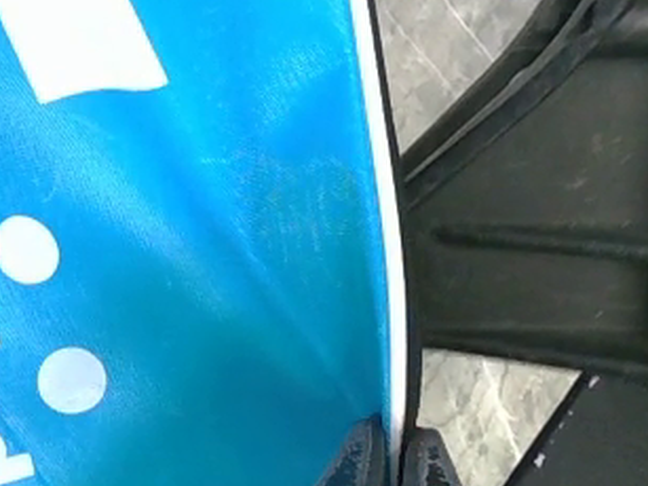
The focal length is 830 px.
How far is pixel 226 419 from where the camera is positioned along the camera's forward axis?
0.516ft

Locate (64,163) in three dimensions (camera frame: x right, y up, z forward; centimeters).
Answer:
(-4.8, 1.4, 16.6)

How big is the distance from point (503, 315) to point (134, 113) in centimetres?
8.0

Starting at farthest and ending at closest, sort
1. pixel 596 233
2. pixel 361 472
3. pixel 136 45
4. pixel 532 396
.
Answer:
1. pixel 532 396
2. pixel 136 45
3. pixel 596 233
4. pixel 361 472

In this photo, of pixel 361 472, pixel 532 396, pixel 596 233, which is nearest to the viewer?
pixel 361 472

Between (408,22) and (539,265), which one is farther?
(408,22)

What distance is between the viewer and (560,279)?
0.497 ft

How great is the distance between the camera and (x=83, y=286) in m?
0.16

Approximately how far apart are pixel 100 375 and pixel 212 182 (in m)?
0.04

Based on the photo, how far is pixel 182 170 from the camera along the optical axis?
0.16 metres

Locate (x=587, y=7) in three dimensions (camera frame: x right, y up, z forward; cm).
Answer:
(4.3, 3.8, 13.4)

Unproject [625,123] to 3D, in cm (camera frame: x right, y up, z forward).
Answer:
(5.2, 2.1, 14.1)

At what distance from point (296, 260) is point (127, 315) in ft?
0.11

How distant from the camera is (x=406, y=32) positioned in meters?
0.28

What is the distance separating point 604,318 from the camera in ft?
0.49

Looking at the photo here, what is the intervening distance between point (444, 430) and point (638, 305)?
0.384 feet

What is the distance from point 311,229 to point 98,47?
53 millimetres

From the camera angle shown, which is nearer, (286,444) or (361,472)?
(361,472)

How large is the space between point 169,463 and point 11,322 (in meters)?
0.04

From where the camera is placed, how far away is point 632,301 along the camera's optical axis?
0.486ft

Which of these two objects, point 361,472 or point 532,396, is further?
point 532,396

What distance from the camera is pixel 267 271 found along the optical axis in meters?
0.16

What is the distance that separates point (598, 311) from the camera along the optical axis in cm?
15.1
